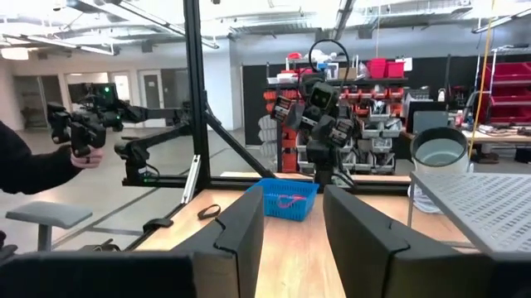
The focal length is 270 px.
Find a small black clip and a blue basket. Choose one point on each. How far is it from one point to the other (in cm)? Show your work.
Small black clip: pixel (203, 215), depth ≈ 63.0 cm
Blue basket: pixel (286, 199), depth ≈ 59.6 cm
Offset in the image plane ≈ 19.8 cm
Depth offset = 63.0 - 59.6 = 3.4 cm
Straight-line distance = √(offset in the image plane² + depth offset²) = √(19.8² + 3.4²) = 20.1 cm
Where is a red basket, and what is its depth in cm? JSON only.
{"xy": [395, 66], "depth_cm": 214.6}
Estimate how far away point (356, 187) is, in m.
0.750
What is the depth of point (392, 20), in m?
4.320
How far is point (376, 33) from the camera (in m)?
4.413
